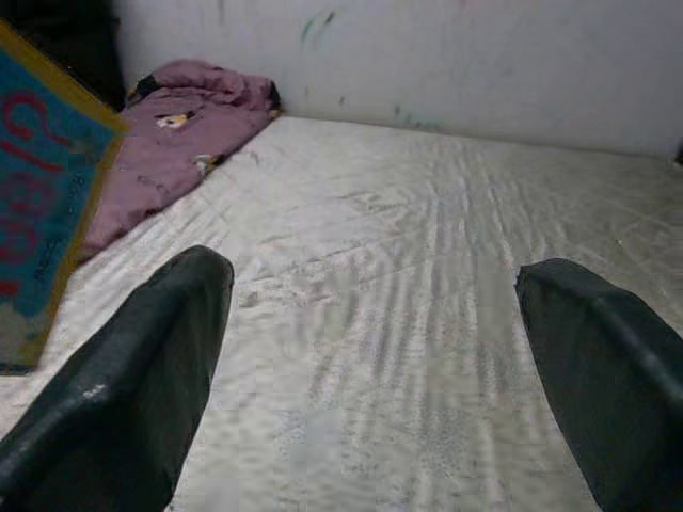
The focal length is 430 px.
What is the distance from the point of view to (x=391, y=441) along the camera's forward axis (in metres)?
0.49

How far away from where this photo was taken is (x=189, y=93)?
55.38 inches

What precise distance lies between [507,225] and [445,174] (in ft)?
0.87

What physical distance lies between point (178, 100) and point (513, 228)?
1.10 m

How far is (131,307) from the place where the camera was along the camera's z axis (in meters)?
0.07

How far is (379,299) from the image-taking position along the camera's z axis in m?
0.70

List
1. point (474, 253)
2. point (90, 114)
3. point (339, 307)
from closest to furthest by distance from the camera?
point (90, 114)
point (339, 307)
point (474, 253)

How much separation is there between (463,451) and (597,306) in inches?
18.70

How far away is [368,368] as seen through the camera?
57.9 cm

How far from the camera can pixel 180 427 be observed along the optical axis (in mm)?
74

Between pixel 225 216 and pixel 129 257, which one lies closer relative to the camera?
pixel 129 257

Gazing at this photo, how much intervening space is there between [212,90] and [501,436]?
131.3 centimetres

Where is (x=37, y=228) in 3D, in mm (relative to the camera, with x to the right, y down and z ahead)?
(-168, -13, 236)

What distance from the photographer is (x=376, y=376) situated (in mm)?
569

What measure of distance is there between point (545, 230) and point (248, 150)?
77.7cm

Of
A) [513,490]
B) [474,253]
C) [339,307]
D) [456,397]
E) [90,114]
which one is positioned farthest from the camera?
[474,253]

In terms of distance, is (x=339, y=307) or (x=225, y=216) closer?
(x=339, y=307)

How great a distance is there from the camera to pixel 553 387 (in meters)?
0.09

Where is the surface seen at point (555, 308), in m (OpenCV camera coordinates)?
(0.042, 0.011, 0.086)

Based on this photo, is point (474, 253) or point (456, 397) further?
point (474, 253)

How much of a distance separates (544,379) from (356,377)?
0.49 meters

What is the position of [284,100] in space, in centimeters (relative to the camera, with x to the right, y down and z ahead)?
(-20.1, -51.2, 146.0)

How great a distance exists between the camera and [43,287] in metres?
0.24
